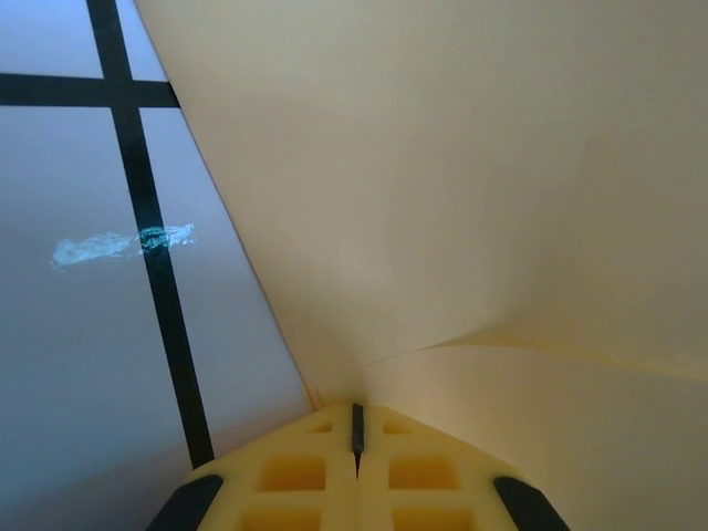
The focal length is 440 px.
1. How much distance separates the camera from the spot at (399, 210)?
81 mm
2. what is distance of the spot at (336, 344) to the camera
89 mm
3. What's the depth to the spot at (102, 290)?
64 mm
4. How far away does the spot at (87, 503) sit from the point where this was shot?
64 mm
5. Please tell me the depth of the spot at (94, 129) as seen from the camera.
62 mm
